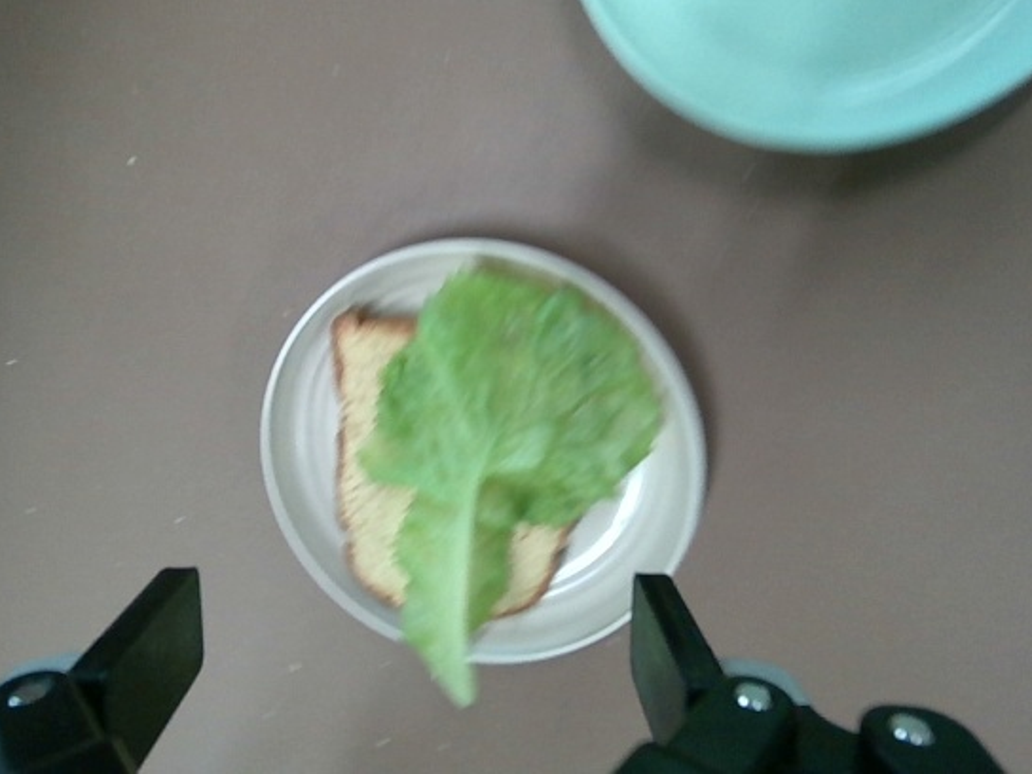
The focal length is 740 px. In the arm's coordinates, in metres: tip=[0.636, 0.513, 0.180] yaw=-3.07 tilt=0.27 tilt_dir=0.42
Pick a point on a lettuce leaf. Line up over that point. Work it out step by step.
Lettuce leaf: at (520, 408)
Going straight down, the gripper lands at: (530, 398)
Gap right in the picture ≈ -0.003 m
Gap up in the picture ≈ -0.004 m
Picture right, in the arm's axes = (cos(yaw), sin(yaw)) = (cos(-3.07), sin(-3.07)) = (-0.997, -0.072)
Picture up, in the arm's axes = (-sin(yaw), cos(yaw)) = (0.072, -0.997)
Move = gap right · picture right + gap up · picture up = -0.003 · (-0.997, -0.072) + (-0.004) · (0.072, -0.997) = (0.003, 0.004) m
New position = tip + move = (0.636, 0.513) + (0.003, 0.004) = (0.639, 0.517) m
Length of the move = √(0.003² + 0.004²) = 0.005 m
Lined up to begin with (within 0.02 m)? 0.005 < 0.02, so yes
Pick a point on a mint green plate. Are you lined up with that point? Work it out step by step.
Mint green plate: at (807, 6)
Going straight down, the gripper lands at: (530, 398)
Gap right in the picture ≈ 0.100 m
Gap up in the picture ≈ 0.152 m
Picture right, in the arm's axes = (cos(yaw), sin(yaw)) = (cos(-3.07), sin(-3.07)) = (-0.997, -0.072)
Picture up, in the arm's axes = (-sin(yaw), cos(yaw)) = (0.072, -0.997)
Move = gap right · picture right + gap up · picture up = 0.100 · (-0.997, -0.072) + 0.152 · (0.072, -0.997) = (-0.089, -0.159) m
New position = tip + move = (0.636, 0.513) + (-0.089, -0.159) = (0.547, 0.354) m
Length of the move = √((-0.089)² + (-0.159)²) = 0.182 m
Lined up (within 0.02 m)? 0.182 ≥ 0.02, so no
